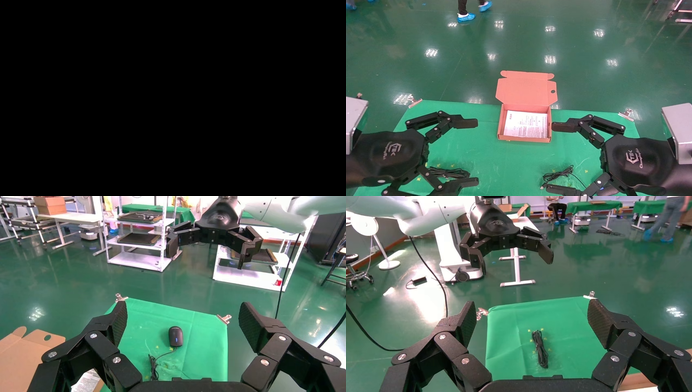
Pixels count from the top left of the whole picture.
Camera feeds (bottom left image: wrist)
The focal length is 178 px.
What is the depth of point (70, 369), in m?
0.10
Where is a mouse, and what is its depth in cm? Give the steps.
Location: (175, 336)
Endpoints: (175, 326), (175, 346)
Size in pixels = 346 - 326 = 20 px
Physical size ≈ 8.6 cm
Depth = focal length · physical size / size in pixels = 178 · 8.6 / 20 = 76.5 cm
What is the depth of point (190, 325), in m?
0.84
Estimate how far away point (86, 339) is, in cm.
10.2
